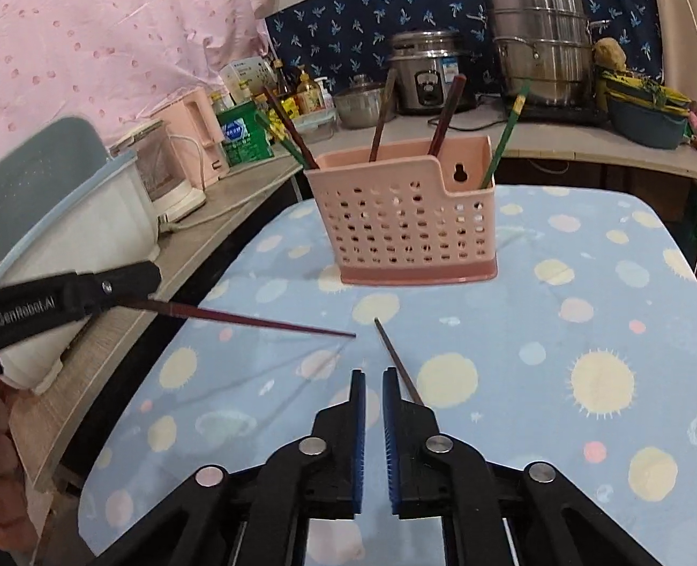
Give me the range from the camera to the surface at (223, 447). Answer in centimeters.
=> Approx. 26.9 centimeters
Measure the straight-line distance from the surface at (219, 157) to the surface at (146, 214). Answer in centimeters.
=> Approx. 37.4 centimeters
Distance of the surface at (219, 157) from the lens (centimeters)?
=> Approx. 76.5 centimeters
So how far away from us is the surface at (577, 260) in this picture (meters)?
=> Approx. 0.321 meters
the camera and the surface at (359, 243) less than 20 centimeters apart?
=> No
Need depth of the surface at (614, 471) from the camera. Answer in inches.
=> Approx. 5.9 inches
